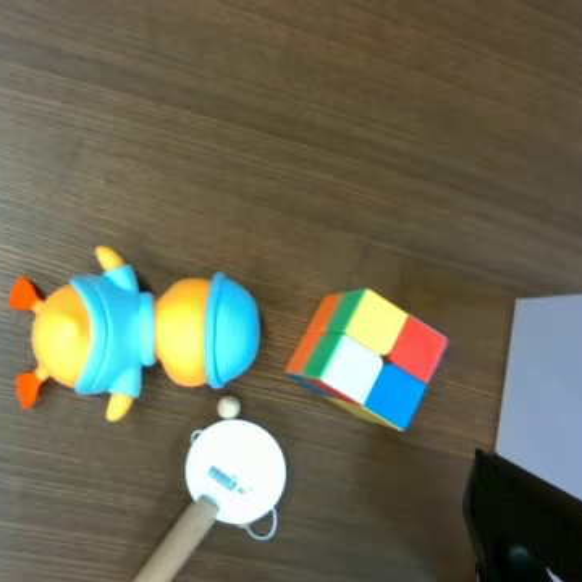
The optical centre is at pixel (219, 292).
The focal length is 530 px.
Prompt: from the fingertips to the blue-and-orange toy, what's the x, y, z offset in inches? axes are x right, y down, z forward.
Response: (-1.8, -0.6, 5.0)

